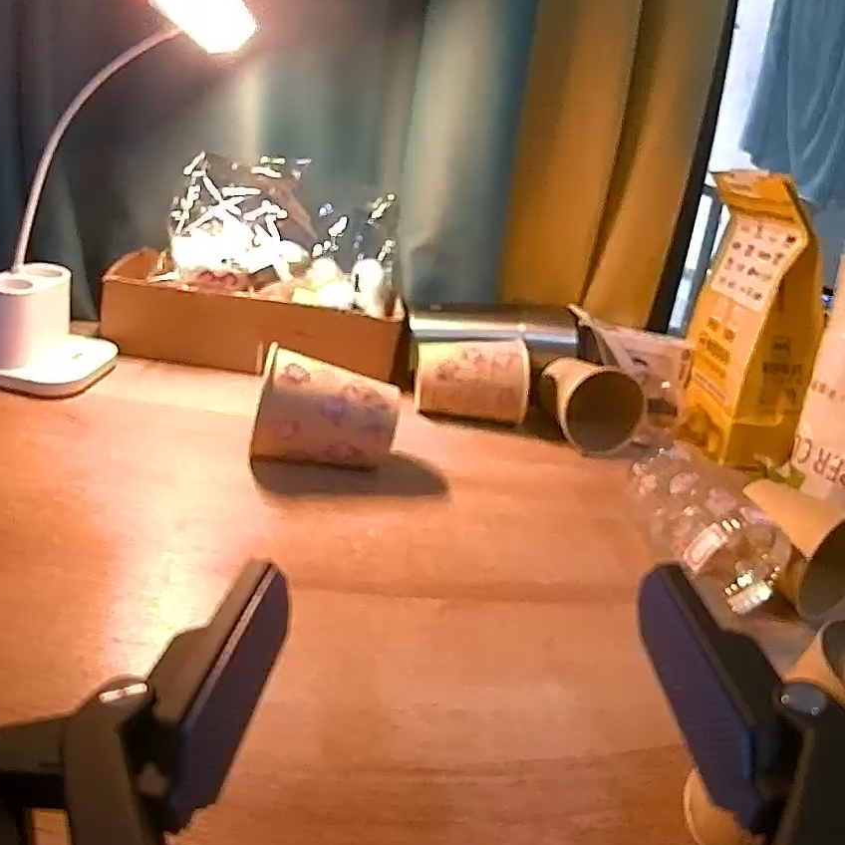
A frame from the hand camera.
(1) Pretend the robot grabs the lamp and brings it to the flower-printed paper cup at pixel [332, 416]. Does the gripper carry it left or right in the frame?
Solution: right
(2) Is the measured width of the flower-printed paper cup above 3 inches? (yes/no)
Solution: no
